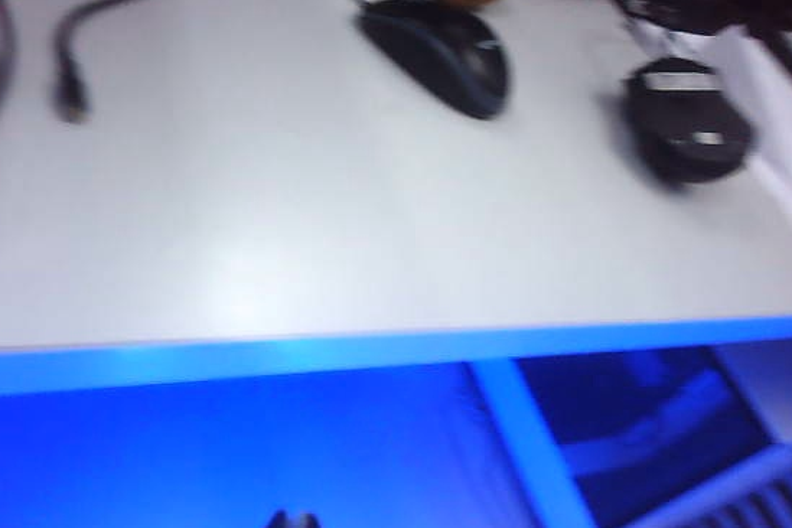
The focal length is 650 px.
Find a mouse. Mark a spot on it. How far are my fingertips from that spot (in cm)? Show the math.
Where the fingertips would meet: at (294, 524), depth ≈ 9.5 cm
Mouse: at (443, 46), depth ≈ 37.8 cm
Forward = object depth − fingertip depth = 37.8 − 9.5 = 28.3 cm
Right of the fingertips ≈ 5.8 cm
Down from the fingertips ≈ -16.2 cm
Distance = √(forward² + right² + down²) = √(28.3² + 5.8² + (-16.2)²) = 33.1 cm
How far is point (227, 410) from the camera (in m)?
1.05
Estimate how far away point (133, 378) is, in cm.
21.9
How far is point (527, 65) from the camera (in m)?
0.47
